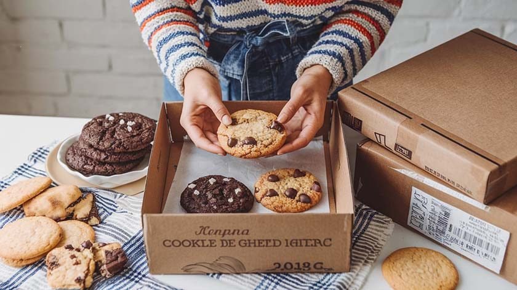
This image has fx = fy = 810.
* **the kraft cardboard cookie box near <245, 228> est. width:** 24.1 cm
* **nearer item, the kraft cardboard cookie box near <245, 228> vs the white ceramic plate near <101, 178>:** The kraft cardboard cookie box
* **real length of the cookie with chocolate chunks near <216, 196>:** 8.9 cm
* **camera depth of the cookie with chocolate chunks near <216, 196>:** 101.1 cm
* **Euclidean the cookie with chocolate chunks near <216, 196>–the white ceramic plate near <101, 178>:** 16.4 cm
